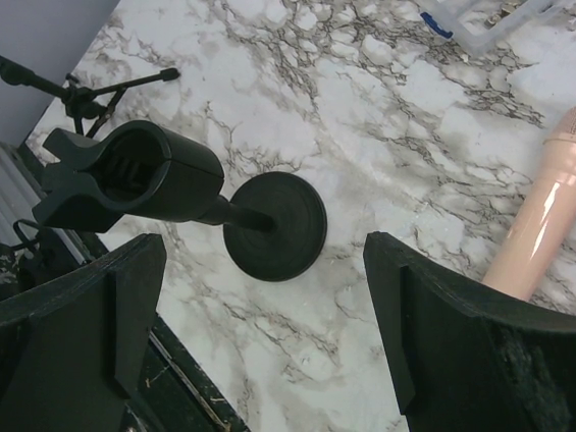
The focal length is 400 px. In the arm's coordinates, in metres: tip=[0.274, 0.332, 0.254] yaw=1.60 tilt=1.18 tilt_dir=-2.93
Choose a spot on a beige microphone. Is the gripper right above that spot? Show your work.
Beige microphone: at (570, 174)
Where the gripper would land: (378, 274)
Gap right in the picture ≈ 0.148 m
Gap up in the picture ≈ 0.063 m
Picture right, in the arm's axes = (cos(yaw), sin(yaw)) = (cos(1.60), sin(1.60)) = (-0.029, 1.000)
Picture up, in the arm's axes = (-sin(yaw), cos(yaw)) = (-1.000, -0.029)
Move = gap right × picture right + gap up × picture up = 0.148 × (-0.029, 1.000) + 0.063 × (-1.000, -0.029) = (-0.067, 0.146) m
New position = tip + move = (0.274, 0.332) + (-0.067, 0.146) = (0.207, 0.478) m
Distance to move = √((-0.067)² + 0.146²) = 0.161 m
Lined up (within 0.02 m)? 0.161 ≥ 0.02, so no
